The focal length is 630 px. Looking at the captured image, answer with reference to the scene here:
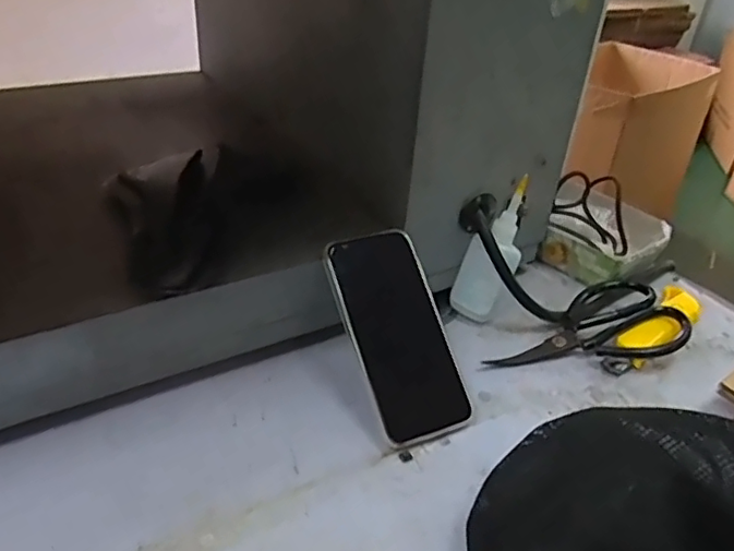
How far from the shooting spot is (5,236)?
48.6cm

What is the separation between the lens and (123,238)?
47.2 centimetres

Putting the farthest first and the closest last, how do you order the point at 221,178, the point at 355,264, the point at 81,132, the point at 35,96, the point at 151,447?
the point at 35,96 → the point at 81,132 → the point at 221,178 → the point at 355,264 → the point at 151,447

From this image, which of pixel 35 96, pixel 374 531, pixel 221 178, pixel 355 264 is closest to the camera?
pixel 374 531

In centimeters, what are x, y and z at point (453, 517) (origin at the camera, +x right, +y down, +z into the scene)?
(5.7, 16.0, 41.4)

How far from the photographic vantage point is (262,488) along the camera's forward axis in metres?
0.42

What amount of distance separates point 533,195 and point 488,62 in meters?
0.16

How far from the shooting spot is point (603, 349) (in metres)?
0.55

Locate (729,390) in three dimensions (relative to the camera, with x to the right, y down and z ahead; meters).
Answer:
(0.285, 0.090, 0.493)

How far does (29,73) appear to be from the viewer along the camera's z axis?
0.81 meters

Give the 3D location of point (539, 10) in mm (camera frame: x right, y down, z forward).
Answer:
(134, -207, 491)

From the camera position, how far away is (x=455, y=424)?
478mm

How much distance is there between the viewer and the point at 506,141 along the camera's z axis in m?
0.54

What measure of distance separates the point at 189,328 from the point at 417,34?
27.4 centimetres

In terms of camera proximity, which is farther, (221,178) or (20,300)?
(221,178)

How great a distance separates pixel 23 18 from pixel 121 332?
22.23 inches

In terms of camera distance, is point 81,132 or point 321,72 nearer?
point 321,72

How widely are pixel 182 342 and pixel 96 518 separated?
0.14 meters

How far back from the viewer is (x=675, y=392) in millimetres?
531

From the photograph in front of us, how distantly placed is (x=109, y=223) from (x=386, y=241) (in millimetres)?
217

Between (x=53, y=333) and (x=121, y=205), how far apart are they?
5.38 inches

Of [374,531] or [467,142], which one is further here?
[467,142]

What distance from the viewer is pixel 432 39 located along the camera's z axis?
1.465 ft
